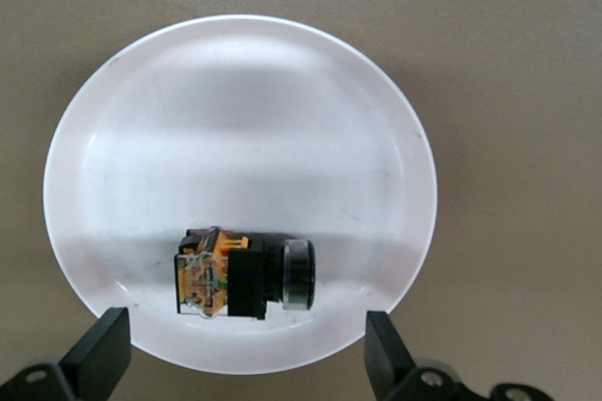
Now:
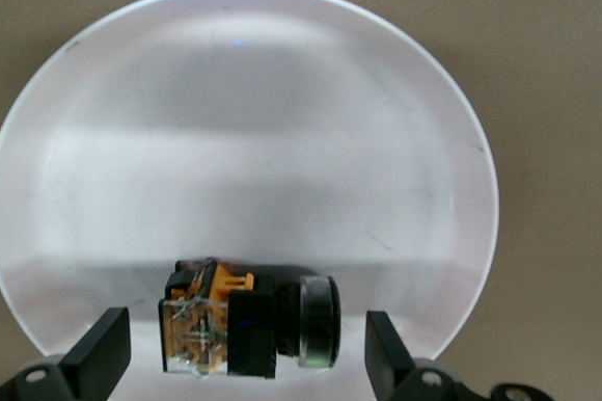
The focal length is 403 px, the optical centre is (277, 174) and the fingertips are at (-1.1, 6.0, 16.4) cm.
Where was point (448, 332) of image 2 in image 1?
[402, 288]
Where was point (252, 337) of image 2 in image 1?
[246, 285]
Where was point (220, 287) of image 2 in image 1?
[222, 246]
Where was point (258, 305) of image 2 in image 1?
[251, 260]
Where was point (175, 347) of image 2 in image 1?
[187, 293]
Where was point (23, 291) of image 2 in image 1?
[70, 251]
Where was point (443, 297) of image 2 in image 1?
[399, 259]
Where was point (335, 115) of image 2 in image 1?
[310, 113]
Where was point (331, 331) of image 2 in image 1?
[308, 280]
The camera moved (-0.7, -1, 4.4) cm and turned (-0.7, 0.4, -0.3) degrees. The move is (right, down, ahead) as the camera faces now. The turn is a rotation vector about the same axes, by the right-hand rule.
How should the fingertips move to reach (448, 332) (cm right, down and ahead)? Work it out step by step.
Same point in image 1: (402, 288)
Lens distortion: small
Corrected for the turn = (402, 288) rotated by (0.7, -0.4, 0.3) degrees = (398, 283)
Shift in x = 398 - 448 = -50 px
Pixels from centre = 398 - 277 = 121 px
Depth = (focal length · move right - pixels from centre · move ahead) / shift = (403 · (-0.7) - 121 · 4.4) / (-50) = (-282.1 - 532.4) / (-50) = -814.5 / (-50) = 16.3 cm
Right of the camera = (x - centre x) · depth / focal length = (448 - 277) · 16.3 / 403 = 6.9 cm
Down from the camera = (y - centre y) · depth / focal length = (332 - 174) · 16.3 / 403 = 6.4 cm
From the fingertips = (right, down, depth) - fingertips = (6.9, 6.4, 16.3) - (-1.1, 6.0, 16.4) = (8.0, 0.4, -0.1) cm
Between the fingers? no
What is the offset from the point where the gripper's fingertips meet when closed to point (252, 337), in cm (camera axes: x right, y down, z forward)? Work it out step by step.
Same point in image 1: (246, 285)
Lens distortion: small
Corrected for the turn = (246, 285) rotated by (0.7, -0.4, 0.3) degrees = (243, 280)
Shift in y = 280 - 337 = -57 px
Pixels from centre = 280 - 174 = 106 px
Depth = (focal length · move down - pixels from centre · move ahead) / shift = (403 · (-1) - 106 · 4.4) / (-57) = (-403 - 466.4) / (-57) = -869.4 / (-57) = 15.3 cm
Right of the camera = (x - centre x) · depth / focal length = (252 - 277) · 15.3 / 403 = -0.9 cm
Down from the camera = (y - centre y) · depth / focal length = (337 - 174) · 15.3 / 403 = 6.2 cm
From the fingertips = (right, down, depth) - fingertips = (-0.9, 6.2, 15.3) - (-1.1, 6.0, 16.4) = (0.2, 0.2, -1.1) cm
Between the fingers? yes
